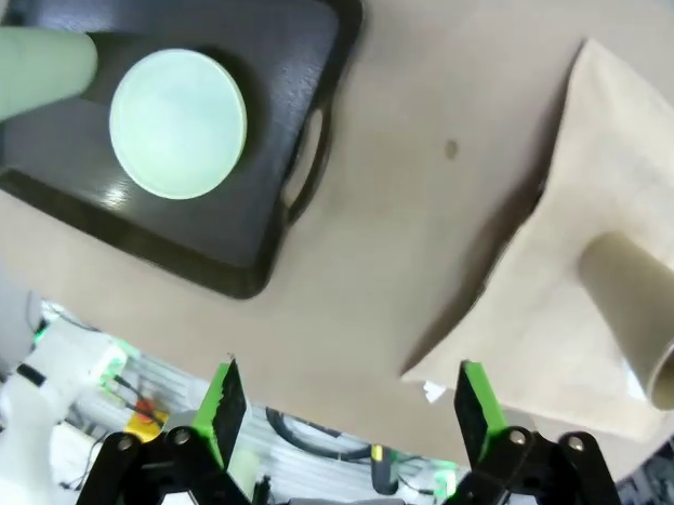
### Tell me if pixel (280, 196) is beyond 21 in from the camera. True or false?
False

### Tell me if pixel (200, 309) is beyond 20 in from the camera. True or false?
False

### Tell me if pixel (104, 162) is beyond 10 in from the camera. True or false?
True

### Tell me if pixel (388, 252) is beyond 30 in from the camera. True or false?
False

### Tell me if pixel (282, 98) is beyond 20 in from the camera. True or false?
False

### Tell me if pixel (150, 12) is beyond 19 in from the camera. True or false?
False

